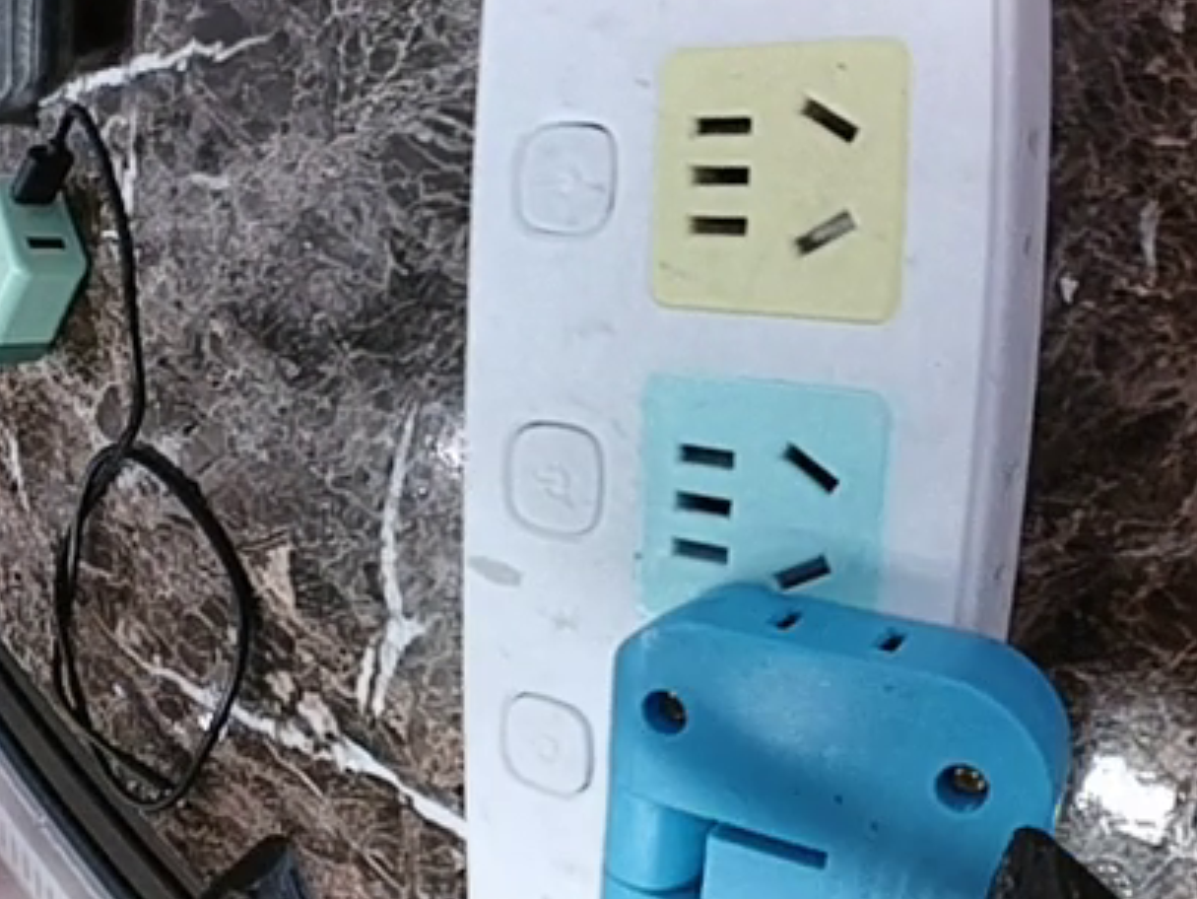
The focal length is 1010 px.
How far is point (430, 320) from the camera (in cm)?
19.2
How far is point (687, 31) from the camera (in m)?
0.12
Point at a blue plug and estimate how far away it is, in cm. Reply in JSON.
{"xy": [831, 770], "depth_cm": 10.4}
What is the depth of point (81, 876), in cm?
30.9
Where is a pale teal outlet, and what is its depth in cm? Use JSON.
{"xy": [766, 474], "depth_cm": 12.4}
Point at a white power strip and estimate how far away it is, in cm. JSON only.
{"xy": [595, 377], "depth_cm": 13.6}
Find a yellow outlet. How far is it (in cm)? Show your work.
Position in the image: (784, 134)
Edges: (777, 316), (785, 47)
Span in pixels = sqrt((785 - 777)^2 + (316 - 47)^2) = 269 px
True span: about 3.3 cm
Distance from the camera = focal length * true span / span in pixels = 1010 * 3.3 / 269 = 12.4 cm
